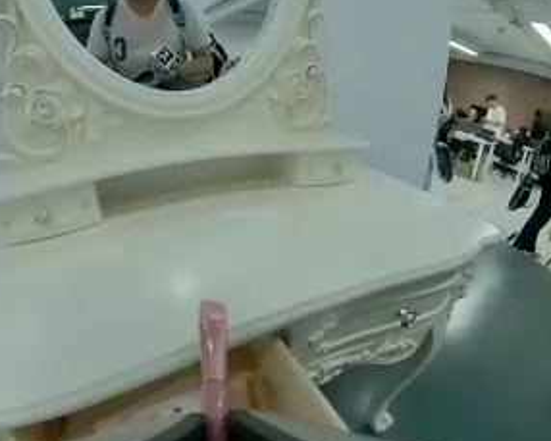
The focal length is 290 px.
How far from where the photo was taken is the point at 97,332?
0.226 m

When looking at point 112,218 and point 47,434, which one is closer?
point 47,434

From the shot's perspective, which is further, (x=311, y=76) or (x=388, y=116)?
(x=388, y=116)

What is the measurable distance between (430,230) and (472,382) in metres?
1.093

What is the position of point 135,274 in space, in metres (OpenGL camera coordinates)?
(-0.165, -0.062, -0.313)

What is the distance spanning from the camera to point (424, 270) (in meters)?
0.385

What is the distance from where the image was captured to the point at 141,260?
1.112 ft

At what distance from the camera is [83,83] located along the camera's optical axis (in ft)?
1.342

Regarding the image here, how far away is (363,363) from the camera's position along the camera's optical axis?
47.1 centimetres

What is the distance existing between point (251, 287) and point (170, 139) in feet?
1.215

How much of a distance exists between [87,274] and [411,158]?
103.0 centimetres

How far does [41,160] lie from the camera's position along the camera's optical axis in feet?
1.345

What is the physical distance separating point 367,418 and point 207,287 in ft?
3.038

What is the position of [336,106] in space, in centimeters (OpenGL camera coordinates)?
(15.5, 28.3, -73.0)

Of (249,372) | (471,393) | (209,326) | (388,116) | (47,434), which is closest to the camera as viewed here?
(209,326)

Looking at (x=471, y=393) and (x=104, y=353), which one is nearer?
(x=104, y=353)

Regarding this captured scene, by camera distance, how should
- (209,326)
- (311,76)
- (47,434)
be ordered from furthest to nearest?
(311,76), (47,434), (209,326)

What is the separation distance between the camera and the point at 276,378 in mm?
317

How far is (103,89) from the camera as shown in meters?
0.430

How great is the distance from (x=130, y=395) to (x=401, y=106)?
0.992 meters

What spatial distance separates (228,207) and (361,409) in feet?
2.931

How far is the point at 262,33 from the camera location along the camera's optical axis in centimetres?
58.0

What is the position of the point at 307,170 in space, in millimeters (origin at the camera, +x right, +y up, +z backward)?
(65, 102, -607)
